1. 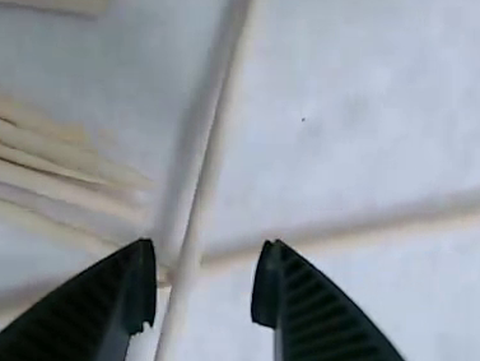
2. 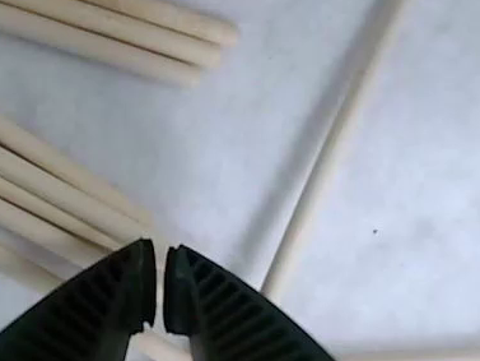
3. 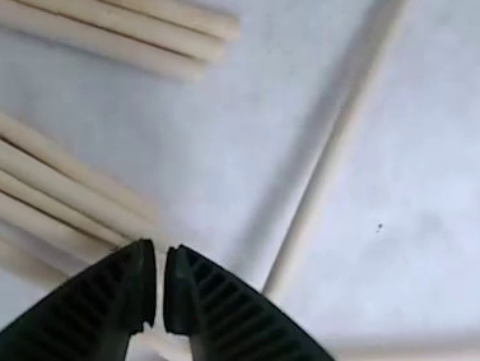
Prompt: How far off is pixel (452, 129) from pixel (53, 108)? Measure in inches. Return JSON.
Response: {"estimate_in": 3.9}

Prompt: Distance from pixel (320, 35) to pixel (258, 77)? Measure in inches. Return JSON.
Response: {"estimate_in": 0.7}

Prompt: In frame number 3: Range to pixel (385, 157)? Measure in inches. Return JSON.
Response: {"estimate_in": 5.8}

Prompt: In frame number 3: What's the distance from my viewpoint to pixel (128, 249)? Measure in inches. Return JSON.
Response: {"estimate_in": 4.9}

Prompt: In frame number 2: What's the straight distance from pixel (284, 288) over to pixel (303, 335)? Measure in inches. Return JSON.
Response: {"estimate_in": 1.9}

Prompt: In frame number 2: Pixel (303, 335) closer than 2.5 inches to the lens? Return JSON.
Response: {"estimate": false}

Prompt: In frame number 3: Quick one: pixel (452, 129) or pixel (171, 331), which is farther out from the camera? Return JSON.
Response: {"estimate": "pixel (452, 129)"}

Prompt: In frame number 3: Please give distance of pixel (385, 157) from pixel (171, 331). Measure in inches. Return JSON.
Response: {"estimate_in": 2.7}

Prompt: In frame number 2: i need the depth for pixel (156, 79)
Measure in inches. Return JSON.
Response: {"estimate_in": 5.4}

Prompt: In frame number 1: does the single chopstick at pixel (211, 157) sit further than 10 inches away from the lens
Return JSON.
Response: {"estimate": false}

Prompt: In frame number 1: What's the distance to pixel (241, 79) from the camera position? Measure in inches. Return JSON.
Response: {"estimate_in": 6.0}

